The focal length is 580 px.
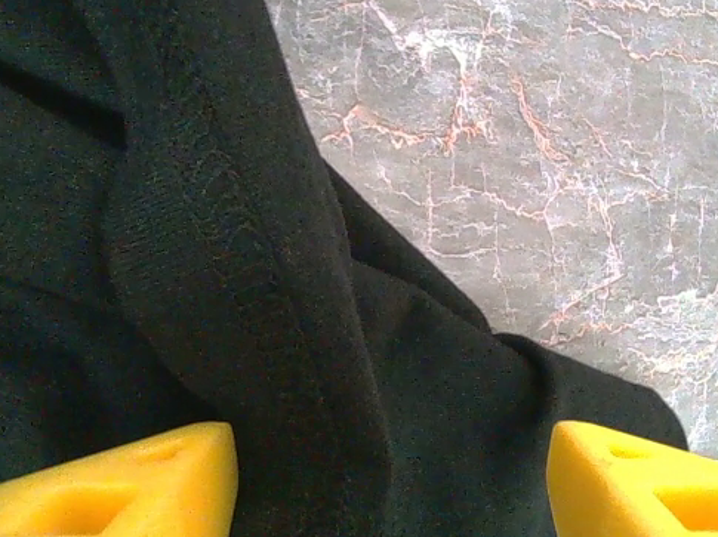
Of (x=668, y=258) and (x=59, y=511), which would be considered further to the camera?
(x=668, y=258)

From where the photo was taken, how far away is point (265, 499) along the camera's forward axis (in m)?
0.101

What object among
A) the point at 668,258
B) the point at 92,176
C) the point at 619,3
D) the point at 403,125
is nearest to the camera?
the point at 92,176

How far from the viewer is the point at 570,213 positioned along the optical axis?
0.178m

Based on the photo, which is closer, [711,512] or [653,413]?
[711,512]

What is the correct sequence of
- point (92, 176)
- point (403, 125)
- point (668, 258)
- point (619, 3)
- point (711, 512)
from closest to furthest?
point (711, 512) < point (92, 176) < point (403, 125) < point (619, 3) < point (668, 258)

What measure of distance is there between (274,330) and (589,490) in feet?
0.165

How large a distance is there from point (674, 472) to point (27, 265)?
109mm

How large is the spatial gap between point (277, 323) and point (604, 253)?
0.133m

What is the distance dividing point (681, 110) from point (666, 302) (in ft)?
0.222

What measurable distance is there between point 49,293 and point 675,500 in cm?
10.7

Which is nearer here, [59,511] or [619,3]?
[59,511]

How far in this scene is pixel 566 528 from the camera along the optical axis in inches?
3.42

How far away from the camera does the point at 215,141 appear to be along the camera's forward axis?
86 mm

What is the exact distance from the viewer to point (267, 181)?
0.087 meters

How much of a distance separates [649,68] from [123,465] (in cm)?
18.9

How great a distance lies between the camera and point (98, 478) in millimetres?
75

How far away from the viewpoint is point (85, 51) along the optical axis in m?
0.107

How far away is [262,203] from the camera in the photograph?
0.087 meters

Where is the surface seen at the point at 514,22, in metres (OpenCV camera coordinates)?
(0.045, -0.072, 0.162)

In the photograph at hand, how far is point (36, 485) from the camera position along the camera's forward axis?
0.242ft

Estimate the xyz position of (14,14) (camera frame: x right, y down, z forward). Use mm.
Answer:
(-63, -46, 105)

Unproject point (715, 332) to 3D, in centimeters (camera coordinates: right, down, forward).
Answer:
(13.4, 2.4, 21.1)
